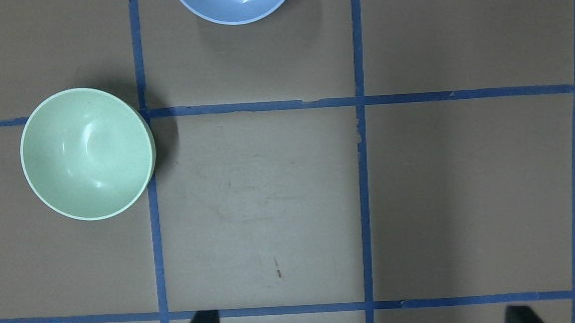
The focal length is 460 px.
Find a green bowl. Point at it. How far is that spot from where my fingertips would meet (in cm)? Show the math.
Where the fingertips would meet: at (359, 318), depth ~ 16.0 cm
Green bowl: at (87, 149), depth ~ 52.2 cm
Forward = object depth - fingertip depth = 52.2 - 16.0 = 36.2 cm
Right of the fingertips ~ -27.7 cm
Down from the fingertips ~ -6.0 cm
Distance = sqrt(forward**2 + right**2 + down**2) = sqrt(36.2**2 + (-27.7)**2 + (-6.0)**2) = 46.0 cm
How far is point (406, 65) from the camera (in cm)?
51.4
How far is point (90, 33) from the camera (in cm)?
51.4
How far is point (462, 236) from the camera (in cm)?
53.5
